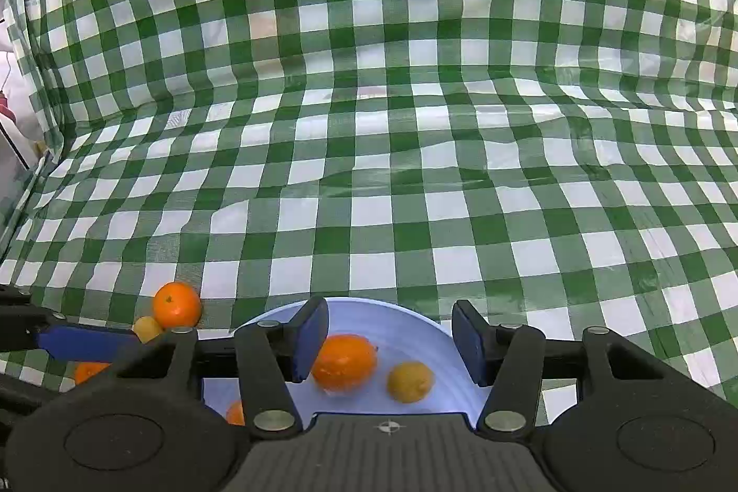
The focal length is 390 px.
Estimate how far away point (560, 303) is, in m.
0.257
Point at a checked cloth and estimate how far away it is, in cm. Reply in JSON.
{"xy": [394, 125], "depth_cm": 38.4}
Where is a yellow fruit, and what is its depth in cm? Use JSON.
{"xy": [410, 382], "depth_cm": 21.2}
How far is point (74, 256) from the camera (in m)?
0.291
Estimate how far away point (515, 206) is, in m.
0.313
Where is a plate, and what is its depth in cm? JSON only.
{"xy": [436, 329], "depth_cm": 22.4}
